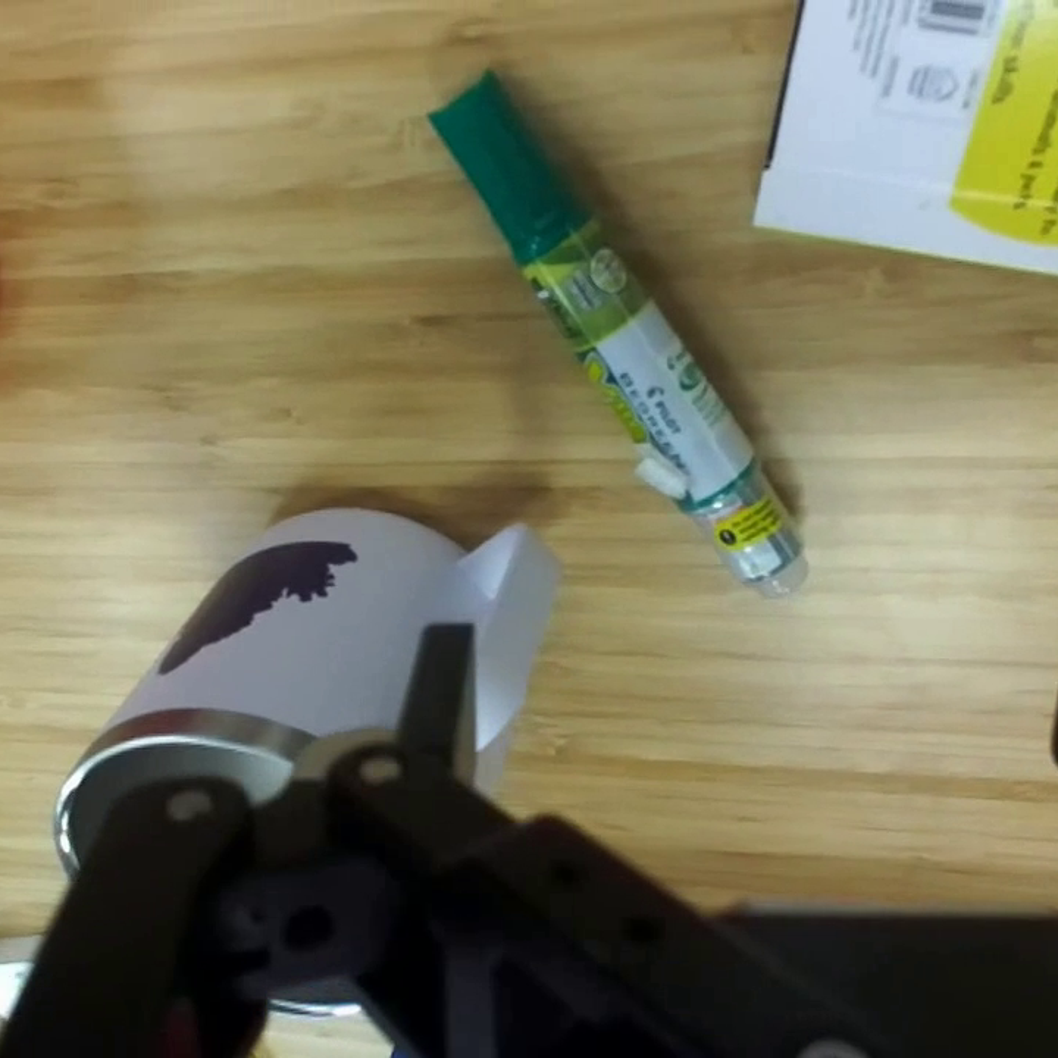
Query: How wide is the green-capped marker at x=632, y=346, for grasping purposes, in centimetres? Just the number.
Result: 2.1
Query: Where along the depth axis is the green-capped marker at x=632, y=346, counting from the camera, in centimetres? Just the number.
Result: 23.4
